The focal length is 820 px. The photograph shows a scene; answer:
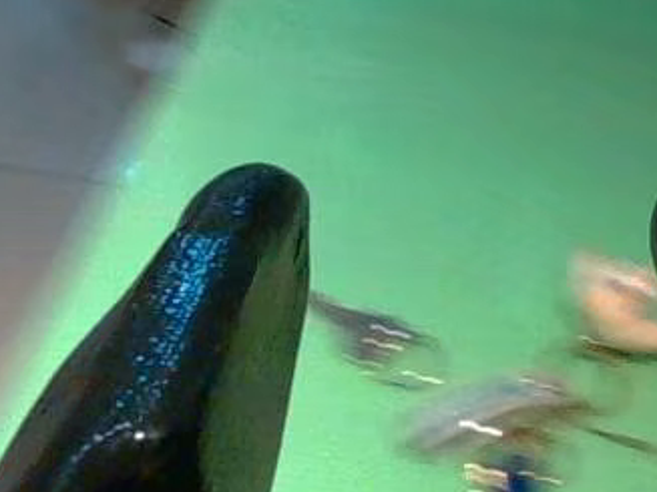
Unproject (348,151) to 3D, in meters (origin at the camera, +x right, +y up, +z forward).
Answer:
(0.010, 0.045, 0.388)

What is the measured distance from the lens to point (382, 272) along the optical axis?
0.338m

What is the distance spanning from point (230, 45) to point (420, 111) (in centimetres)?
11.1

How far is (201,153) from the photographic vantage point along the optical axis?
1.244 feet

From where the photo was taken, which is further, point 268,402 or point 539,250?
point 539,250

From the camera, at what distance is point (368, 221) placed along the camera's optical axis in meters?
0.357

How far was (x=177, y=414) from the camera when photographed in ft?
0.209

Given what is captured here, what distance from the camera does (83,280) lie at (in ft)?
1.046

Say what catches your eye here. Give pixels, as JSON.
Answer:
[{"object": "small pale tag", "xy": [625, 306]}]

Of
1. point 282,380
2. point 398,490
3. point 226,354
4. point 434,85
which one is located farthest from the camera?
point 434,85

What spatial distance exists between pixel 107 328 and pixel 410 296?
0.264 meters

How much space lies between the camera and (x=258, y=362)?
79mm

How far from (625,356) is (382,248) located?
10.9 centimetres

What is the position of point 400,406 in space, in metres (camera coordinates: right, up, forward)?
(0.027, -0.058, 0.298)

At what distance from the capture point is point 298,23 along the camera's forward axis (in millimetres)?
458

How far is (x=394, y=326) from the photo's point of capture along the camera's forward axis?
32.0 centimetres

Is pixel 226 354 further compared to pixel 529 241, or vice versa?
pixel 529 241

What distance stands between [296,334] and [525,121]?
13.45 inches
